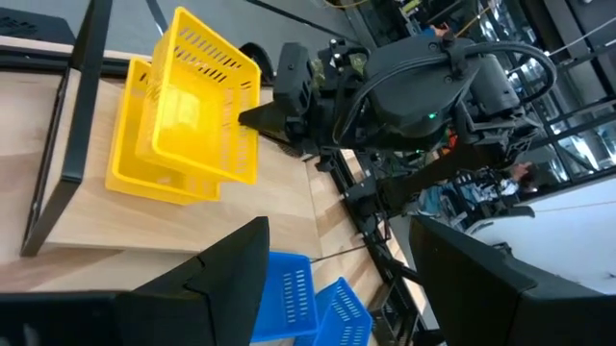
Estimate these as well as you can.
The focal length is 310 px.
fingertip centering move for the yellow basket at (204, 86): left by 139 millimetres; up by 30 millimetres
fingertip centering move for the blue basket at (287, 310): left by 49 millimetres; down by 312 millimetres
the yellow basket at (204, 86) forward separation from the gripper tips along the tool axis: 291 millimetres
remaining stroke from the fingertips to the blue basket at (287, 310): 292 millimetres
